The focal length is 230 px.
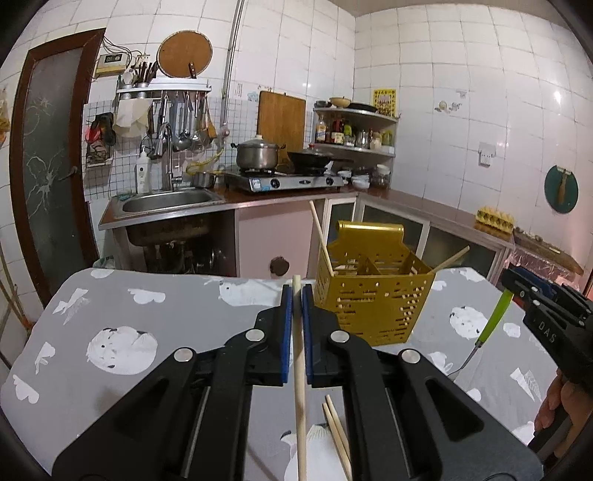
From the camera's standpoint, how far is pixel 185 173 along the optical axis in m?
1.259

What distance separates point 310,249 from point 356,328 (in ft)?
4.073

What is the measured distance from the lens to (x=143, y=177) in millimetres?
1075

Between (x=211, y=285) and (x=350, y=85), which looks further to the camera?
(x=350, y=85)

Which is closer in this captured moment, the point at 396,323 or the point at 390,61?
the point at 396,323

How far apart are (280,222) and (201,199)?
1.464 feet

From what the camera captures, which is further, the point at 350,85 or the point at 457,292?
the point at 350,85

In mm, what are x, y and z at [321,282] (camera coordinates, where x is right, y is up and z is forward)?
(33, -61, 294)

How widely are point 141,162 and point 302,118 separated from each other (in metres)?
1.261

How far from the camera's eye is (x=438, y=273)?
0.502 m

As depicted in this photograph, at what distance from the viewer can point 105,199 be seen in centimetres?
100.6

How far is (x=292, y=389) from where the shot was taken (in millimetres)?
228

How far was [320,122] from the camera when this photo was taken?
1816 millimetres

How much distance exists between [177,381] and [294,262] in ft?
4.661

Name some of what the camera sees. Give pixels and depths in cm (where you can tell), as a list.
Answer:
- sink (166, 201): 96.8 cm
- pale wooden chopstick (298, 374)
- desk (122, 326): 25.8 cm

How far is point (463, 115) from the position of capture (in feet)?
4.055

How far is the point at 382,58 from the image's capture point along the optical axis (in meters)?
1.596

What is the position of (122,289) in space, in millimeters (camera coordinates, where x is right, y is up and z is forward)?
(-329, -103, 331)
